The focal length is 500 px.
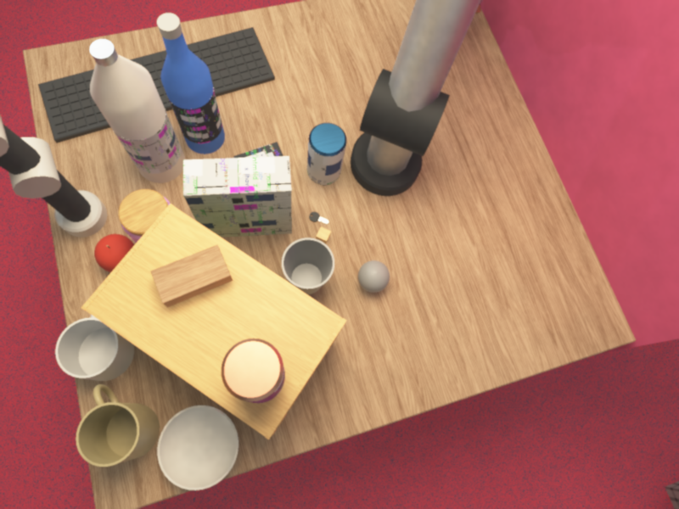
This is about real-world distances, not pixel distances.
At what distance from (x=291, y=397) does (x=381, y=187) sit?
0.449 meters

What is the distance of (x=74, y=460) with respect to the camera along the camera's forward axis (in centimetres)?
135.5

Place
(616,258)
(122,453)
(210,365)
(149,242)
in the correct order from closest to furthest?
(210,365), (149,242), (122,453), (616,258)

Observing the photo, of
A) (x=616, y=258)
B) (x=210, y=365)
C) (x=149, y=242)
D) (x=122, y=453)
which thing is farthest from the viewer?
(x=616, y=258)

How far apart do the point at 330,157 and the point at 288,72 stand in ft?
0.950

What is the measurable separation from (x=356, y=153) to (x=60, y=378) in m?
1.091

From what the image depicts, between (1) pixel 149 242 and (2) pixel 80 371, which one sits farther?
(2) pixel 80 371

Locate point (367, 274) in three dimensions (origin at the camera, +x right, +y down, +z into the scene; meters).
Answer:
(0.048, 0.034, 0.860)

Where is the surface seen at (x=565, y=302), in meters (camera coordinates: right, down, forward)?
(0.423, 0.090, 0.932)

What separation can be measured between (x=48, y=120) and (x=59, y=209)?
0.239m

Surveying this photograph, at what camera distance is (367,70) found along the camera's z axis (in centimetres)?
104.8

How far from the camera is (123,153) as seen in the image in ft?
3.092

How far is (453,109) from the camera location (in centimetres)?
103.8

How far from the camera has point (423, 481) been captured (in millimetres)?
1417

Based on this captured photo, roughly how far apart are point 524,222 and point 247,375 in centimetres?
67.1

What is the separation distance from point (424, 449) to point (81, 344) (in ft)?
3.291

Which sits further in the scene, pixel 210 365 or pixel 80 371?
pixel 80 371

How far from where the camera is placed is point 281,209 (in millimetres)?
812

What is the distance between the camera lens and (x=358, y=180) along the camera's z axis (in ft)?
3.125

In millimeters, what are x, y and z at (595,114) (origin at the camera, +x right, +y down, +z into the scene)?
(449, -245, 873)

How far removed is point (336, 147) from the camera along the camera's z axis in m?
0.849

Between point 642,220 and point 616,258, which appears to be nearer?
point 642,220

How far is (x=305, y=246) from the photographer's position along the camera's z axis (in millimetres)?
841
